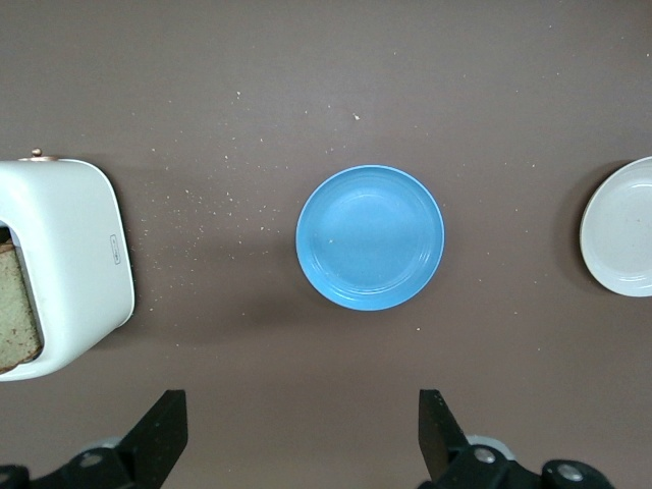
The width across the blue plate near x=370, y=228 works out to 198 millimetres.
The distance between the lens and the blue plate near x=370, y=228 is 540 millimetres.
